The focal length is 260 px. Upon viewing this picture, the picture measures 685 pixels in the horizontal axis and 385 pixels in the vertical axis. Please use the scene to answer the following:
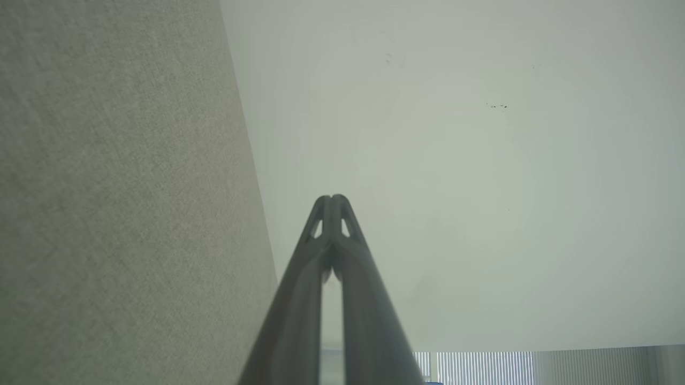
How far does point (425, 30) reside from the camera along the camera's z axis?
48.3 centimetres

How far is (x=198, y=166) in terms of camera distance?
0.244 m

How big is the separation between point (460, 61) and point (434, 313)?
730 millimetres

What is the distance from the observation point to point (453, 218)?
71.1cm

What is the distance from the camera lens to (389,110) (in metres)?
0.570

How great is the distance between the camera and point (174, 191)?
0.692 feet

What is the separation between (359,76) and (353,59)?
3.4cm

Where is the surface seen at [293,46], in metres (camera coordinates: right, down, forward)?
(-0.089, -0.267, 0.502)

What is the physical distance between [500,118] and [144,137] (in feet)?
2.082

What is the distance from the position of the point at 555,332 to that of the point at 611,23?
895mm

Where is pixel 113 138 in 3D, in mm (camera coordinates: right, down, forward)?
(-137, -28, 155)

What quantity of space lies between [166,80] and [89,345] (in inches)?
7.22

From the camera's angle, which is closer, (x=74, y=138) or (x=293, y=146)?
(x=74, y=138)

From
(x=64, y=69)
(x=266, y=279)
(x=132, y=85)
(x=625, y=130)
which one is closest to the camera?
(x=64, y=69)

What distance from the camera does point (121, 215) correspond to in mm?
161

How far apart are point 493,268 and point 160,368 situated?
82.4 centimetres

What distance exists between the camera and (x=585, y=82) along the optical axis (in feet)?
1.688

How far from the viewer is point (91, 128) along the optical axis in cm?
14.0

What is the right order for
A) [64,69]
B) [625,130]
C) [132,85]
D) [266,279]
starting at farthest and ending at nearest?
1. [625,130]
2. [266,279]
3. [132,85]
4. [64,69]

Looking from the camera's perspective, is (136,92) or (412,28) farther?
(412,28)

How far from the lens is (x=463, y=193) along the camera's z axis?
682 mm

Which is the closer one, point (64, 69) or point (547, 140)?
point (64, 69)

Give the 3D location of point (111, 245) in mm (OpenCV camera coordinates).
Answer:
(-139, 37, 154)
